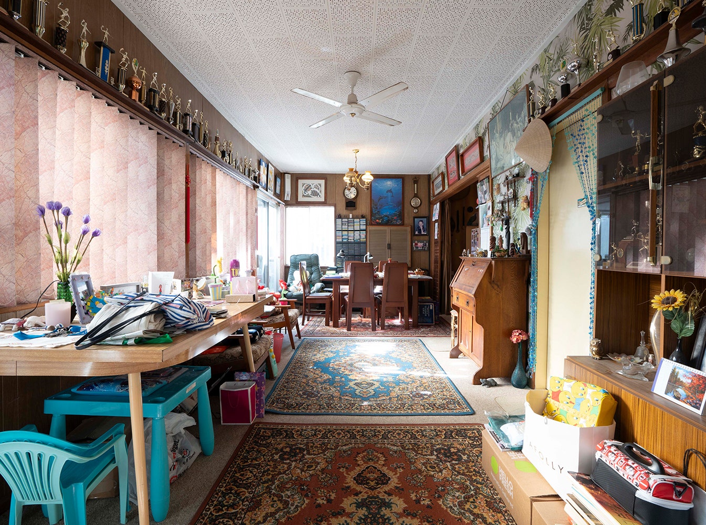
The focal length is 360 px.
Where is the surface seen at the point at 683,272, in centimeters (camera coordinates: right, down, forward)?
(121, 4, 131)

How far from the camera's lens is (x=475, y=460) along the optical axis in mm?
2041

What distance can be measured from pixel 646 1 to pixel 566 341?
6.96ft

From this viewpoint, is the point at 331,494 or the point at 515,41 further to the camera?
the point at 515,41

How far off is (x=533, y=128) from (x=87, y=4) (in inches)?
125

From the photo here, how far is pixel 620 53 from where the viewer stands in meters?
2.05

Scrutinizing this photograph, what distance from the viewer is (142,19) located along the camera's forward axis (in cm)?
268

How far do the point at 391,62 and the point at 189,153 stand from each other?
211 cm

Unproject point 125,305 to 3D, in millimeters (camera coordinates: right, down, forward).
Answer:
(-921, 173, 1452)

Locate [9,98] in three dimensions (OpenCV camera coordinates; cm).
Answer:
(-163, -77, 170)

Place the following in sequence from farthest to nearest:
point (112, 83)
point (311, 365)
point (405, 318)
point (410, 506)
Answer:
point (405, 318) > point (311, 365) > point (112, 83) > point (410, 506)

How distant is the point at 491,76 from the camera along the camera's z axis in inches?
140

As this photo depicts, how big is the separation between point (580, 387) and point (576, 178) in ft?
5.15

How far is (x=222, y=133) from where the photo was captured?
4.46 metres

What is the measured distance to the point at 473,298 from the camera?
3.21 meters

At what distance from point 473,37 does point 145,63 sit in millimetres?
2610

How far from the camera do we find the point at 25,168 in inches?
70.7

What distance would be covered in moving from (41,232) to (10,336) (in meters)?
0.72

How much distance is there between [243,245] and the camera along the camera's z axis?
5305 millimetres

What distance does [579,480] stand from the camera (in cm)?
134

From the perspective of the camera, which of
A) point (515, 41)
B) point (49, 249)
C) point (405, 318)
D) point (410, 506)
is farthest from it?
point (405, 318)

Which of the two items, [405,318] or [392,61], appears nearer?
[392,61]

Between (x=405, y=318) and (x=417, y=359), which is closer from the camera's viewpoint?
(x=417, y=359)
